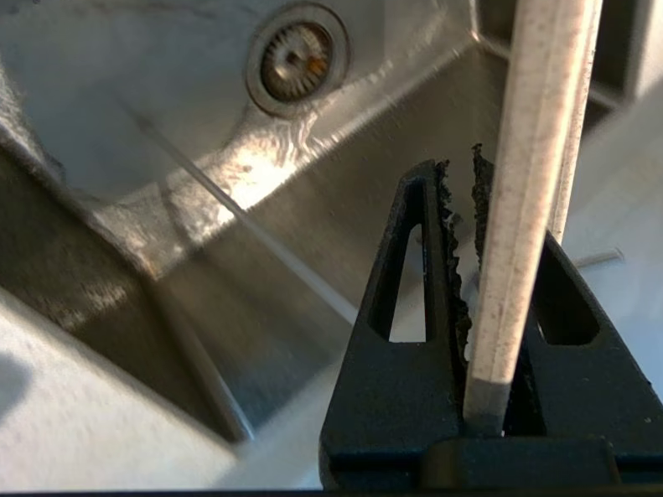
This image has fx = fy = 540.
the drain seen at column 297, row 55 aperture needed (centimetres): 11.2
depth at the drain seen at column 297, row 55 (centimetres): 51.8
